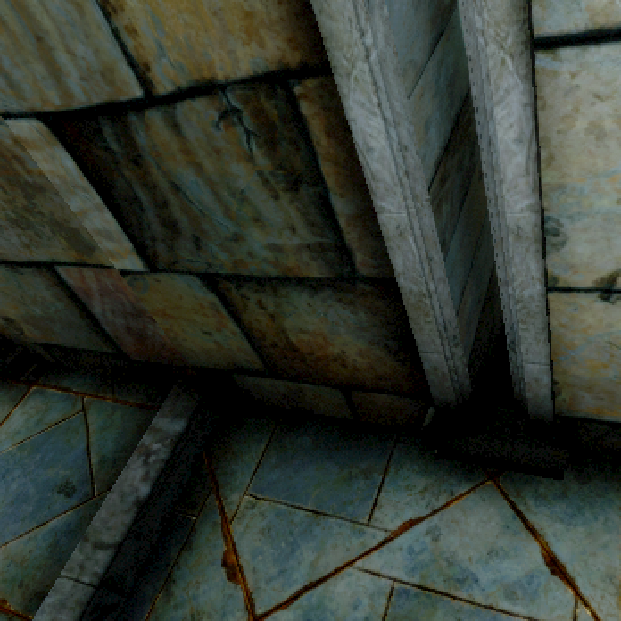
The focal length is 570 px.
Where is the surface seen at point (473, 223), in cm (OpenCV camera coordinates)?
(53, -28, 179)

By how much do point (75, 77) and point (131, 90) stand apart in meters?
0.17

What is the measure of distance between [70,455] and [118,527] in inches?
27.6

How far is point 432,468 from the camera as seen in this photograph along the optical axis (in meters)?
2.12

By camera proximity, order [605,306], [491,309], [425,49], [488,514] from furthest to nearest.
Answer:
[491,309] > [488,514] > [605,306] > [425,49]

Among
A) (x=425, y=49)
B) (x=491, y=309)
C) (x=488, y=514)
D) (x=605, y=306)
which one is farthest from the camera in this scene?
(x=491, y=309)

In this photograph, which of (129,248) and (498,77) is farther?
(129,248)

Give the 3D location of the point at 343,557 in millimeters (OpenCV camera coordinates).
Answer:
(122, 853, 2011)

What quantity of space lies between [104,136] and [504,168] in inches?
43.7

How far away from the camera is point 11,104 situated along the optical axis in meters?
1.68

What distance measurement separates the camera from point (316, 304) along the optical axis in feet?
6.12

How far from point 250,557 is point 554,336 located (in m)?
1.34

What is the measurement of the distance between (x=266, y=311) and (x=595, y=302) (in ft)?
3.47

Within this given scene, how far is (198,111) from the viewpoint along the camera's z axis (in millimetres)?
1431

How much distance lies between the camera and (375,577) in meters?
1.93

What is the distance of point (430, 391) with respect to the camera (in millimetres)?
1921

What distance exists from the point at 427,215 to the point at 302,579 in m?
1.35

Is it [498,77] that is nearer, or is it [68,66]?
[498,77]

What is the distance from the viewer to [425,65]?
1.28m

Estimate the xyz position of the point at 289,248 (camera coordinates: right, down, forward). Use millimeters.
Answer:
(-56, -187, 1703)

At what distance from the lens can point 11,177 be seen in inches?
77.9

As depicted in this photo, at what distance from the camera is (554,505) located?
74.2 inches
